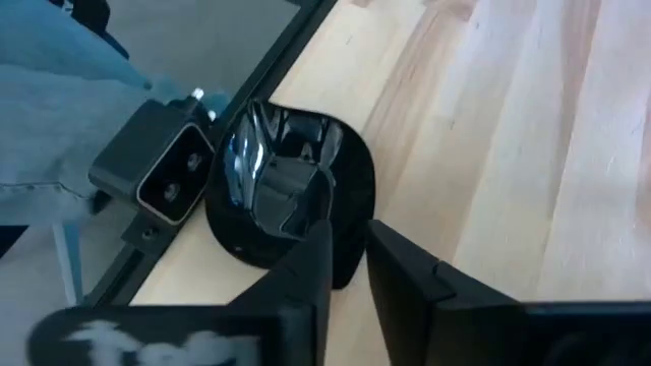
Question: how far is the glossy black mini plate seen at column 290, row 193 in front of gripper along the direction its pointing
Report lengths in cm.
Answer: 6.0

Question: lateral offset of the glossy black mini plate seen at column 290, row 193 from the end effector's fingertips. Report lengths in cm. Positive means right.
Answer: -2.8

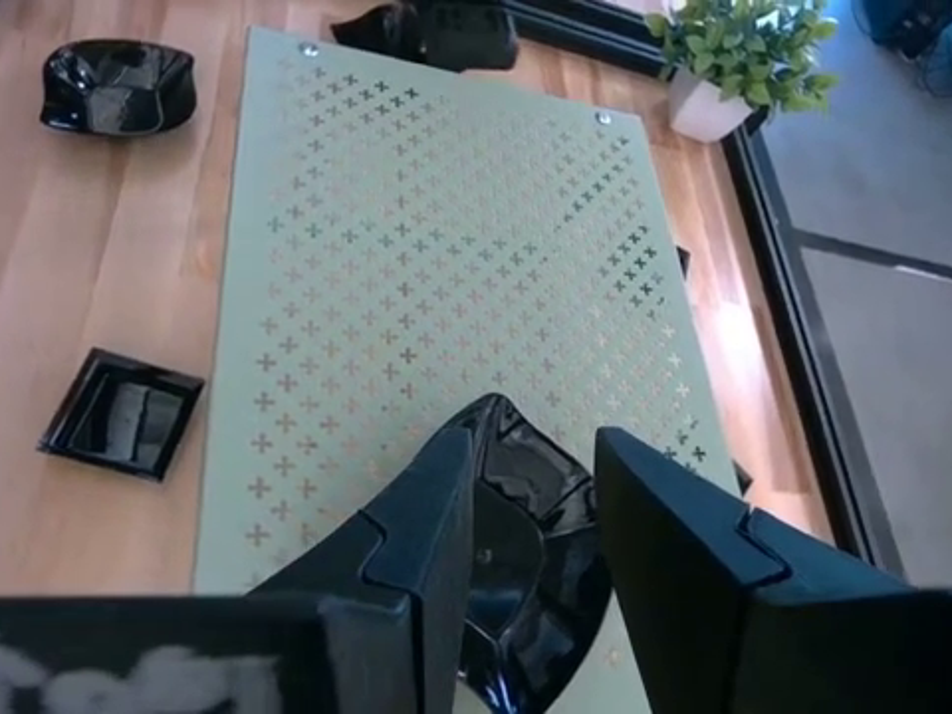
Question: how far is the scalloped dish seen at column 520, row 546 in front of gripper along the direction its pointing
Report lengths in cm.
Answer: 9.3

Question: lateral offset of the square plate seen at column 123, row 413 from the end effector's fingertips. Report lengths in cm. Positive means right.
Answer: -20.9

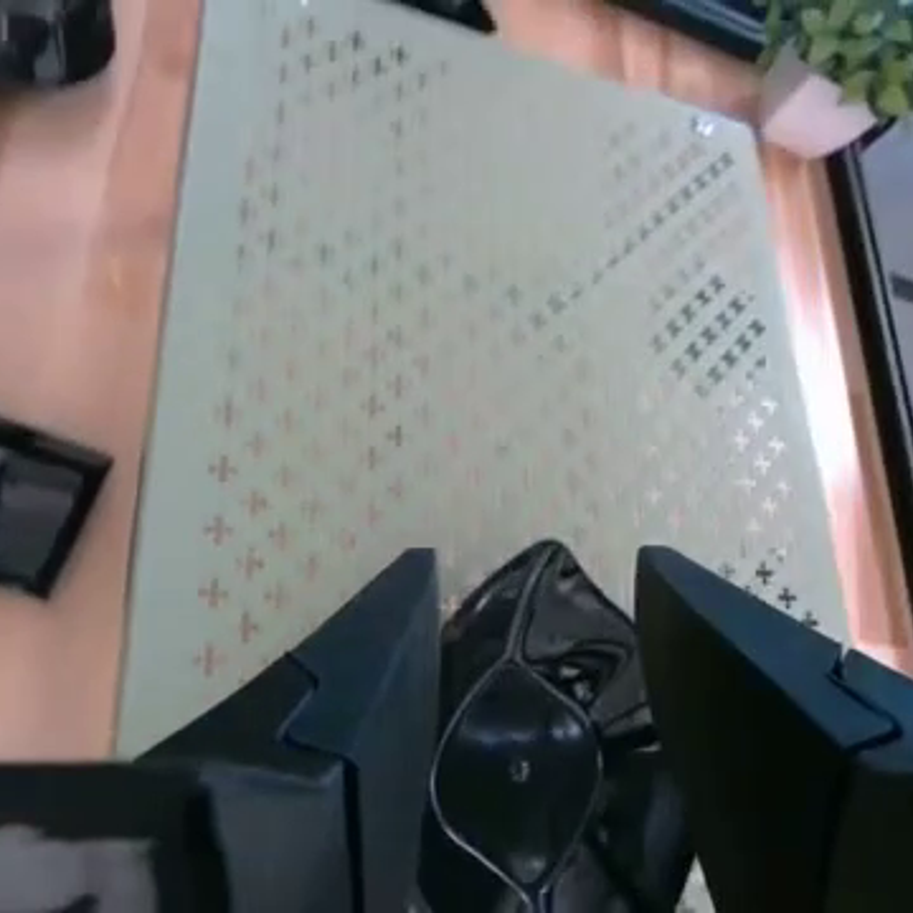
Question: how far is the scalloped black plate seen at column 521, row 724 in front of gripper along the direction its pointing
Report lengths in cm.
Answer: 6.7

